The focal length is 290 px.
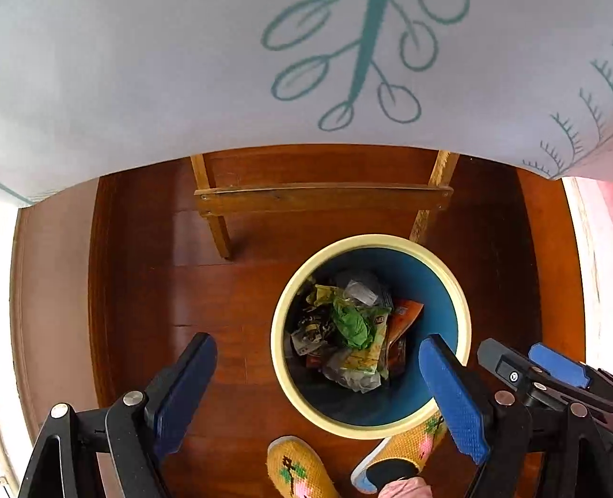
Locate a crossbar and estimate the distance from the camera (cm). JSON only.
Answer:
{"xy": [319, 198], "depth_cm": 42.4}

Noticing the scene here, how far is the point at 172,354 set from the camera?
50.4cm

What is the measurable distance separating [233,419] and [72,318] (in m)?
0.36

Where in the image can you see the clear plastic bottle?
(359,285)

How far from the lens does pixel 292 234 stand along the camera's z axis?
22.07 inches

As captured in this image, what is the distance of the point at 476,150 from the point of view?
0.08m

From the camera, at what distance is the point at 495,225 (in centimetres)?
58.0

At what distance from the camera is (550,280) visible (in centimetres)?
38.8

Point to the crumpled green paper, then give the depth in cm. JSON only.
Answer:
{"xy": [352, 323], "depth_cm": 38.9}

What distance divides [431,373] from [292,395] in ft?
0.69

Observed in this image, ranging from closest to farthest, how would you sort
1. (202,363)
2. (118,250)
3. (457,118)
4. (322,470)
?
(457,118) → (202,363) → (322,470) → (118,250)

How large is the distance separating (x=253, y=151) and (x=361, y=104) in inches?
22.56

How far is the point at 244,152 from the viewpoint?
0.59m

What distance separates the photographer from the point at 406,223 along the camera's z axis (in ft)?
1.88

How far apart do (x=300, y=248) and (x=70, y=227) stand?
17.72 inches

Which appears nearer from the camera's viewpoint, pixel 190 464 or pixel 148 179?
pixel 190 464

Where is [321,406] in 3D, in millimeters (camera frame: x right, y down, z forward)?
(19, 210, 347)

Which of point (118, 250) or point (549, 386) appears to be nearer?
point (549, 386)

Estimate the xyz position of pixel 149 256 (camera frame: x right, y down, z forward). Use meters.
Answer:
(-0.325, 0.013, 0.540)

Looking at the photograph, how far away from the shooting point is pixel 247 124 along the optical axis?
68 millimetres
